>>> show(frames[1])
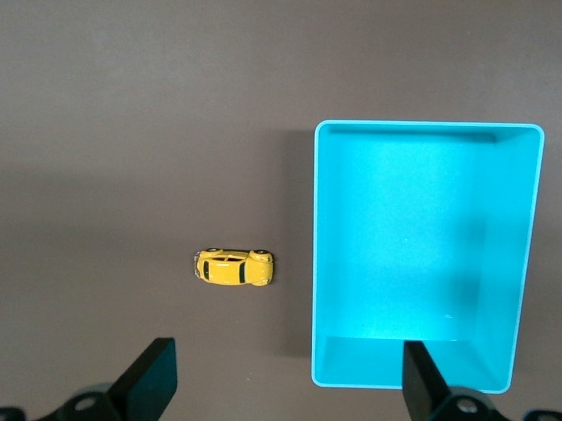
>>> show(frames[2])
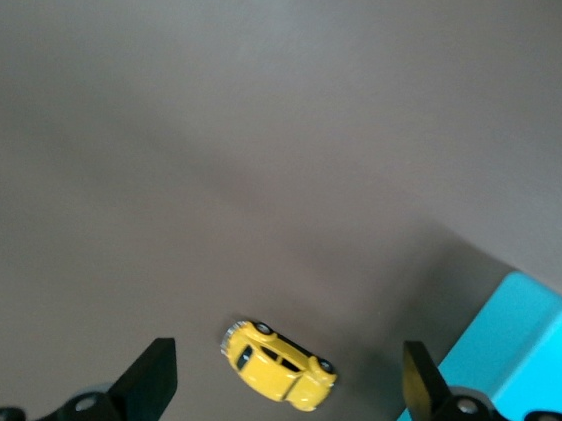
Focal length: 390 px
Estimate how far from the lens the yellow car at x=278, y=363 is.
approximately 33.9 cm
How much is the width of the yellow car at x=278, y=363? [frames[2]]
approximately 5.1 cm
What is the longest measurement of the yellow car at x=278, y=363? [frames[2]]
approximately 11.0 cm
